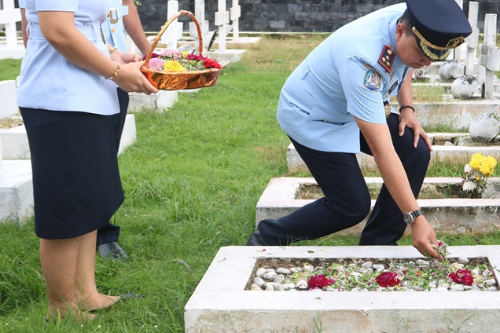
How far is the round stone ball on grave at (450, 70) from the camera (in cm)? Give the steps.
Opposite edges: (438, 70), (464, 70)
Actual size ≈ 27.7 cm
Apparent size = 464 - 438 = 26 px
Focal length ≈ 680 px
Distance from the camera = focal length × actual size / apparent size = 680 × 27.7 / 26 = 724.5 cm
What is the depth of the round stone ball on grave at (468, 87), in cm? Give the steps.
Opposite edges: (450, 87), (481, 87)
Actual size ≈ 29.4 cm
Apparent size = 481 - 450 = 31 px
Distance from the camera = focal length × actual size / apparent size = 680 × 29.4 / 31 = 644.9 cm
